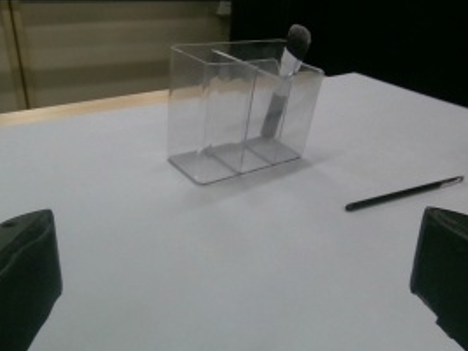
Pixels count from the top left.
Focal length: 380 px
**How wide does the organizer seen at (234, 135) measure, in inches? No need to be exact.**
roughly 5 inches

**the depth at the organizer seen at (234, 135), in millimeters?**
roughly 307 millimeters

